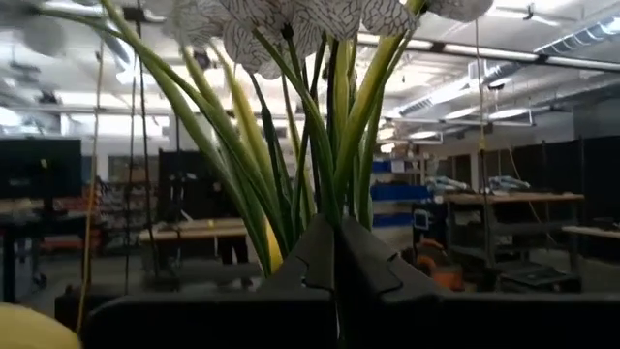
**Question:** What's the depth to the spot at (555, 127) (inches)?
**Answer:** Somewhere near 179.8 in.

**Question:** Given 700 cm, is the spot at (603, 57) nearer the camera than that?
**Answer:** yes

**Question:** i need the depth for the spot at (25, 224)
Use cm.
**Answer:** The spot at (25, 224) sits about 215.8 cm away.

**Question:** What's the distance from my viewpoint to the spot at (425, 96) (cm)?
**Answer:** Maybe 482.2 cm.

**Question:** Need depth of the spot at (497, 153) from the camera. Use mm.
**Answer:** Around 4723 mm.

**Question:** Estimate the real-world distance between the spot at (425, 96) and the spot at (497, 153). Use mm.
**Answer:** ~1384 mm

